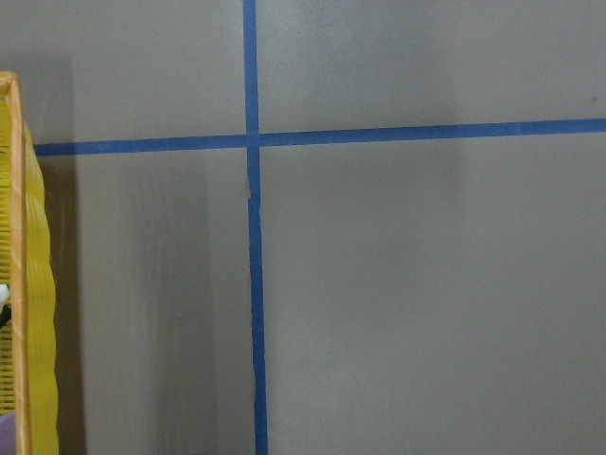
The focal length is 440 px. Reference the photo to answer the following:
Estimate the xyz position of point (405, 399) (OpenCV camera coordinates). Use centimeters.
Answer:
(7.9, 13.5, 34.0)

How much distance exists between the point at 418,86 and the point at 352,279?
15.7 cm

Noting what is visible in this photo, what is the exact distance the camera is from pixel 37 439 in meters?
0.29

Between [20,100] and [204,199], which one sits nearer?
[20,100]

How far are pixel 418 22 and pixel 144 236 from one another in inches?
10.75

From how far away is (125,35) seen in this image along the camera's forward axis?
352mm

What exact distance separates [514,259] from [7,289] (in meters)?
0.38

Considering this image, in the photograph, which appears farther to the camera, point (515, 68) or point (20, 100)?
point (515, 68)

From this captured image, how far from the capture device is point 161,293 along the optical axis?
35.0cm

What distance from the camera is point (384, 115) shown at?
340 mm

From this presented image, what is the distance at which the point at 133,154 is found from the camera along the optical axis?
0.35 meters

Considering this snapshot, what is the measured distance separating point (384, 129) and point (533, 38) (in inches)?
5.19

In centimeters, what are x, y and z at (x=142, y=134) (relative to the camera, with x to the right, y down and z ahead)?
(-12.9, -7.4, 35.1)

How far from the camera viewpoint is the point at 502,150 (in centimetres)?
33.6

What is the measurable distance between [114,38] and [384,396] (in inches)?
14.06

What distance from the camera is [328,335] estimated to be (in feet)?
1.13

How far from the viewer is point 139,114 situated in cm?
35.1

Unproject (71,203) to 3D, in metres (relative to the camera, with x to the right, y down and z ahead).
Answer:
(-0.187, -0.018, 0.352)

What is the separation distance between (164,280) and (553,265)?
30.3 cm

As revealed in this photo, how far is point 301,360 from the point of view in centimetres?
34.5
